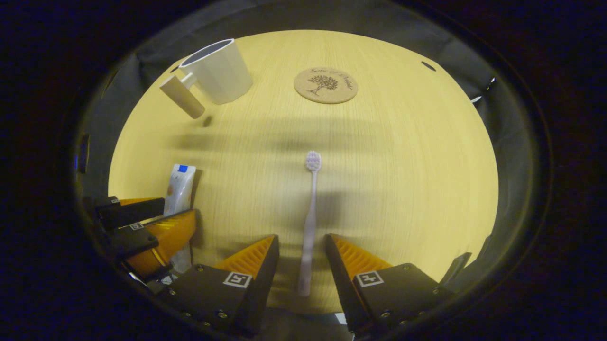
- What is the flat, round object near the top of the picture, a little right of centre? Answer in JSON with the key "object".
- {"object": "round coaster with a tree design"}
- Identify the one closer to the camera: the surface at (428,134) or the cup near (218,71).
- the cup near (218,71)
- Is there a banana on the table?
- No, there is no banana on the table.
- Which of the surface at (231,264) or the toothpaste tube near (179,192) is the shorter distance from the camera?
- the surface at (231,264)
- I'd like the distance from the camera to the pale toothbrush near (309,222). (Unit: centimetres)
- 14 cm
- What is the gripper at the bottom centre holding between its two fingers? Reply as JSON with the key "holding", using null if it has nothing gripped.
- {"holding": null}
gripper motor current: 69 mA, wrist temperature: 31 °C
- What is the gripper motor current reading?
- 69 mA
